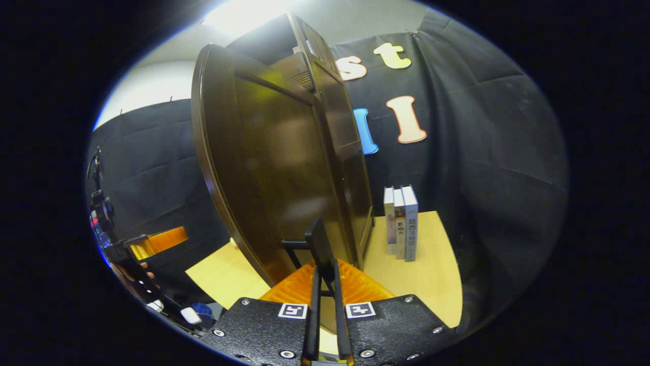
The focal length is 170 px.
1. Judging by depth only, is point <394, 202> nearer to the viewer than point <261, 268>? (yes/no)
no
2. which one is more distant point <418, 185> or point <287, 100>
My answer is point <418, 185>.
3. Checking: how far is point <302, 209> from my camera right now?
It's about 204 mm away.
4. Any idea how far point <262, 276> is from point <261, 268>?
It comes to 15 mm.
